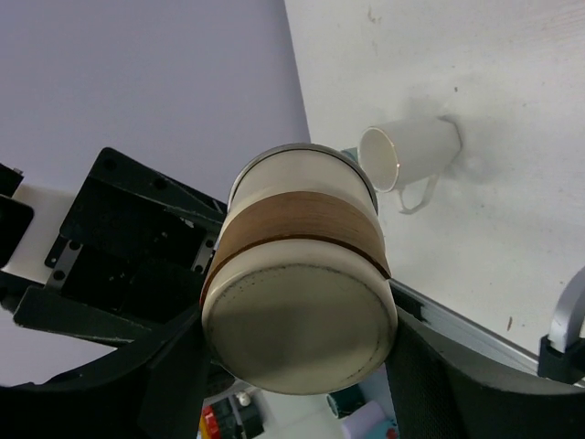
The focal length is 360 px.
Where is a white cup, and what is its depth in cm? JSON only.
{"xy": [400, 153], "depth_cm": 41.2}
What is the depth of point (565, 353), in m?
0.144
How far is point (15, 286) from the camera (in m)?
0.205
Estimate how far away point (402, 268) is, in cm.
70.8
